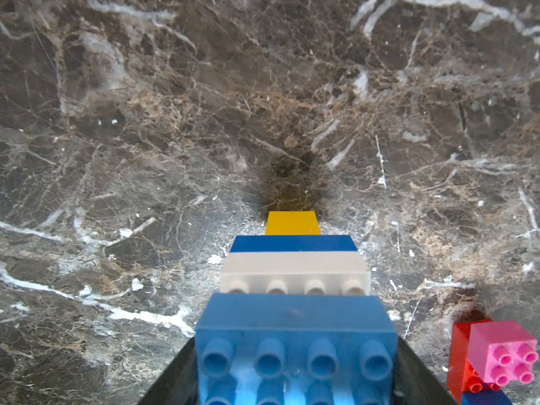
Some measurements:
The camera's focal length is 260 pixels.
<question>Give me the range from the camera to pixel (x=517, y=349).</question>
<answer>154 millimetres, roughly.</answer>
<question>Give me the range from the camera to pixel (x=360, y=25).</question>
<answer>145 millimetres, roughly.</answer>
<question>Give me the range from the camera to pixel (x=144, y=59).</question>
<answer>159 millimetres, roughly.</answer>
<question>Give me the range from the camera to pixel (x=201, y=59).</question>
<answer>157 millimetres, roughly.</answer>
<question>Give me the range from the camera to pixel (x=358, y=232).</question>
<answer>180 millimetres, roughly.</answer>
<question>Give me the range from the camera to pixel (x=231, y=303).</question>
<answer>89 millimetres, roughly.</answer>
